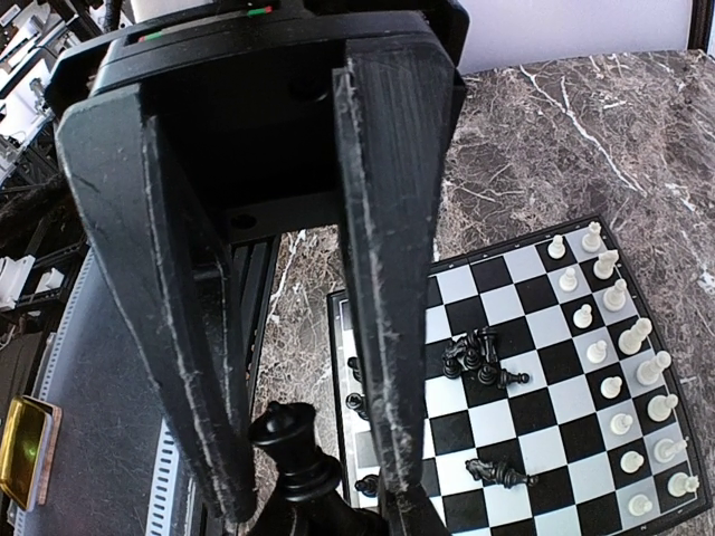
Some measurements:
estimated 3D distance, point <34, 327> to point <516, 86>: 102.1 centimetres
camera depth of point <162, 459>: 36.1 centimetres
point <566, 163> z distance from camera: 36.9 centimetres
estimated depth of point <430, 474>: 25.7 centimetres
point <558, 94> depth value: 42.7 centimetres
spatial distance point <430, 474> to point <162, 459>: 29.6 centimetres
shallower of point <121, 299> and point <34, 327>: point <121, 299>
